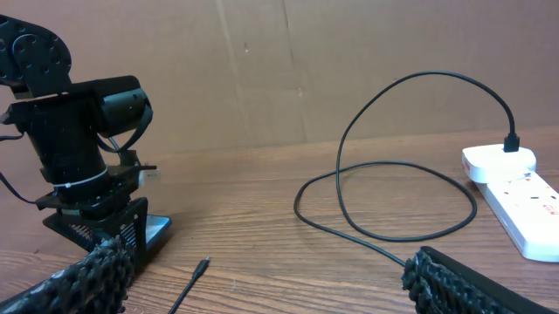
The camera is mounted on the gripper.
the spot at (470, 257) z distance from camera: 29.2 centimetres
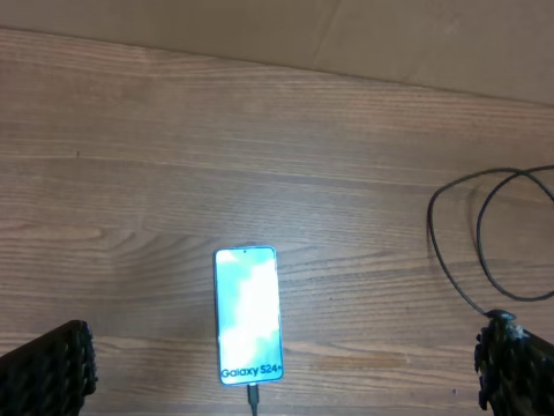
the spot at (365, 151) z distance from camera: 53.7 centimetres
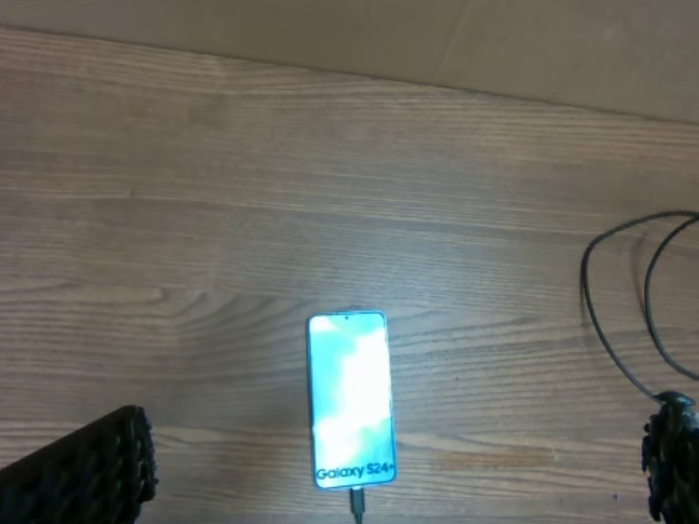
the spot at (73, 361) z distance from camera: 44.7 centimetres
